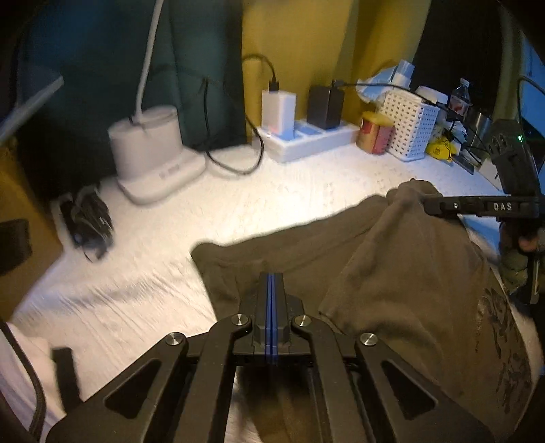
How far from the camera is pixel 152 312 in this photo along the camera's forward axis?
0.395 feet

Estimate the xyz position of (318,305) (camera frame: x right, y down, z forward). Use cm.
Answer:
(3.0, 4.9, 12.1)

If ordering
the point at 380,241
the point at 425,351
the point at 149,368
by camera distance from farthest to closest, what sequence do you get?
the point at 380,241 → the point at 425,351 → the point at 149,368

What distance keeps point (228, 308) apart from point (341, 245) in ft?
0.322

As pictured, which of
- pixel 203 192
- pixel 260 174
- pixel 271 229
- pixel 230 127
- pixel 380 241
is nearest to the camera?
pixel 380 241

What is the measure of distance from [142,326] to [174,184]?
0.147 m

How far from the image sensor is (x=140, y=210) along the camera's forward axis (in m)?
0.187

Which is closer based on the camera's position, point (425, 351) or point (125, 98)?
point (425, 351)

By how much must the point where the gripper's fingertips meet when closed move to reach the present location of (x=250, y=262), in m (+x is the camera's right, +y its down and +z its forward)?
(-0.014, -0.009, 0.016)

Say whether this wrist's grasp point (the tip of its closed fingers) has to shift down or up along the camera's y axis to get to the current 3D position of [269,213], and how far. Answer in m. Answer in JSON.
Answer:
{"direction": "up", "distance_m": 0.047}

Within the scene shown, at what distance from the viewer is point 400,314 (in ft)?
0.369

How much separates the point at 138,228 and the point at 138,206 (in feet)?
0.111

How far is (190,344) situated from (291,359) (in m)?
0.040

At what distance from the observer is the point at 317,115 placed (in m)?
0.283

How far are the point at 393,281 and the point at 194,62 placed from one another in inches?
11.78

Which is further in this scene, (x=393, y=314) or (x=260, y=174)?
(x=260, y=174)

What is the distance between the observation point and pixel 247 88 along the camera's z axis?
23.4 centimetres

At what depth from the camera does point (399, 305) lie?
11.9 centimetres

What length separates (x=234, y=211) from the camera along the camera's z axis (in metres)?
0.195

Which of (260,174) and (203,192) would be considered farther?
(260,174)

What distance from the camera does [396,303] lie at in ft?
0.395

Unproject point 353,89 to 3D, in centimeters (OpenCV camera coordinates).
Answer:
(14.5, -24.1, 29.2)

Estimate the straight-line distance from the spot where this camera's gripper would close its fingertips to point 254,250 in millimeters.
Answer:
34

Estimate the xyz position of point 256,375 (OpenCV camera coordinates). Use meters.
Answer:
(-0.008, 0.082, 0.093)

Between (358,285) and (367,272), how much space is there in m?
0.014

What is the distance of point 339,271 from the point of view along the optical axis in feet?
0.461

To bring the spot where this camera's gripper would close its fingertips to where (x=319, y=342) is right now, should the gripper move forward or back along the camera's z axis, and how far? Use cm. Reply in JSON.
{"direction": "back", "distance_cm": 6.4}
